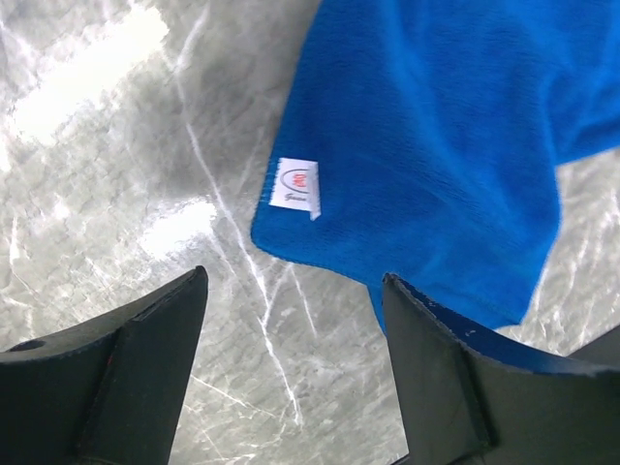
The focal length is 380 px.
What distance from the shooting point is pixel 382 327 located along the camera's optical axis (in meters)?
0.257

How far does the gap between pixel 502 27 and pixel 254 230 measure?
0.154 m

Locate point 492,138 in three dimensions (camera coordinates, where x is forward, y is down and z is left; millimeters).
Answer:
(200, -51, -97)

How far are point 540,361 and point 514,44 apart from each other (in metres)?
0.171

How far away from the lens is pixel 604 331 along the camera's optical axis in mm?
329

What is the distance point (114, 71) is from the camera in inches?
6.02

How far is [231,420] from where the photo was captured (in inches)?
10.48

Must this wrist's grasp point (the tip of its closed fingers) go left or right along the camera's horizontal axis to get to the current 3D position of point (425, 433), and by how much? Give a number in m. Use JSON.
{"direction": "right", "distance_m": 0.035}

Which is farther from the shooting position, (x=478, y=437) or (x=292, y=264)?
(x=292, y=264)

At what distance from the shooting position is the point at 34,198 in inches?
6.60

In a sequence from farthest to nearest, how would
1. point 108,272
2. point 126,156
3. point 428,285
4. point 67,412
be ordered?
point 428,285, point 108,272, point 126,156, point 67,412

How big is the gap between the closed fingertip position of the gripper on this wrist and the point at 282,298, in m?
0.081

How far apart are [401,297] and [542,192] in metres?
0.143

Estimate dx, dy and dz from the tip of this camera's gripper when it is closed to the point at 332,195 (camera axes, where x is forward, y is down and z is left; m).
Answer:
(0.048, -0.038, -0.018)

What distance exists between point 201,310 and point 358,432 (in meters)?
0.230

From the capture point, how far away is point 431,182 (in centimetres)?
19.6

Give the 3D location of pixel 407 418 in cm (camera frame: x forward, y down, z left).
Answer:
(11.3, 5.5, -3.0)

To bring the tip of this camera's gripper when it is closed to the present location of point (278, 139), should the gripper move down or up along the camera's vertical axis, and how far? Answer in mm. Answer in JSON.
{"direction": "up", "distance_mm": 63}

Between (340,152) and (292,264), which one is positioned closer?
(340,152)

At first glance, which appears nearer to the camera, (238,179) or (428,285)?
(238,179)

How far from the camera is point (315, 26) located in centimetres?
16.1

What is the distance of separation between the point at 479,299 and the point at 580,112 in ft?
0.413

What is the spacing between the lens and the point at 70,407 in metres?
0.066

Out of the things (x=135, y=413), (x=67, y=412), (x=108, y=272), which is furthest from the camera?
(x=108, y=272)

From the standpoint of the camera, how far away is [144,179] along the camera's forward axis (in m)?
0.176

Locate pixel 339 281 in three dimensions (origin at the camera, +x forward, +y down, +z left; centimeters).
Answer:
(23.1, 2.8, -1.9)

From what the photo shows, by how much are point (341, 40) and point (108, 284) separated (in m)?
0.165
